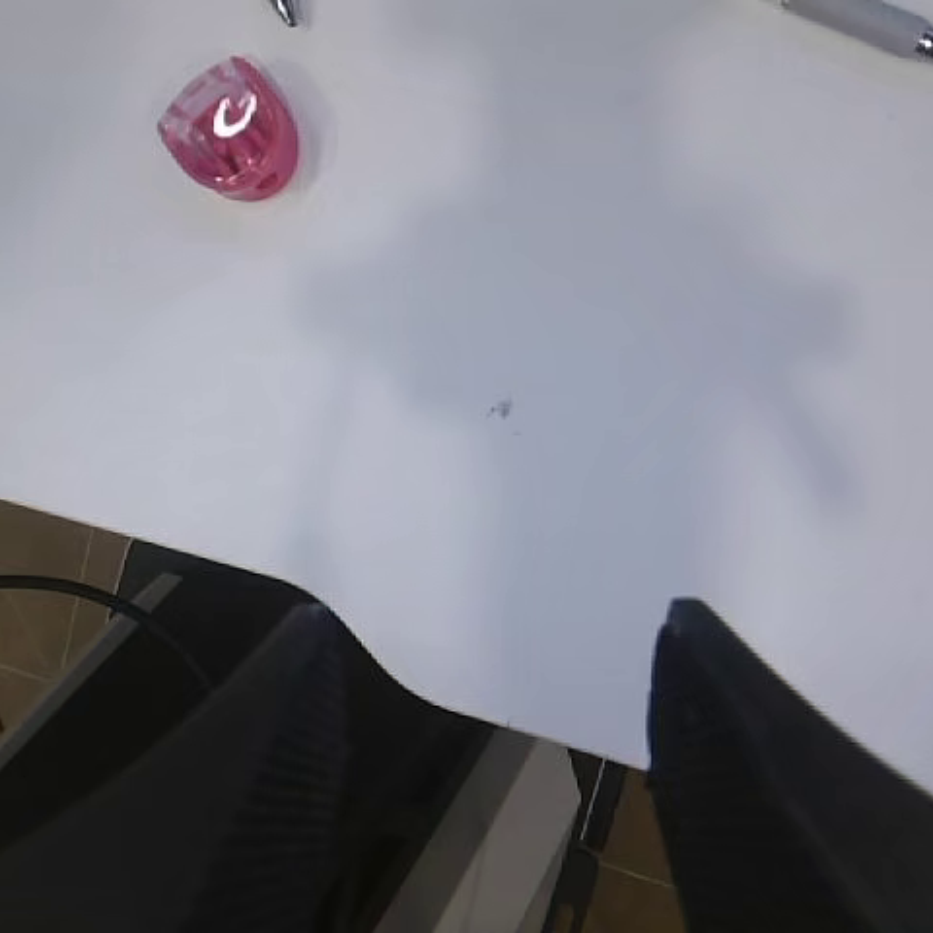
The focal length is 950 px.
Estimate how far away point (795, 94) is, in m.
0.284
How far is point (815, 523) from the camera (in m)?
0.285
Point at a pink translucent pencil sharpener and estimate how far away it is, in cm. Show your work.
Position in the image: (232, 135)
Opposite edges: (187, 172), (282, 101)
Size in the image = √((282 - 187)² + (172 - 101)²) = 119 px
True size ≈ 3.7 cm
Depth = focal length · true size / size in the image = 950 · 3.7 / 119 = 29.5 cm
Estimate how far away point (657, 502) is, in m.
0.293
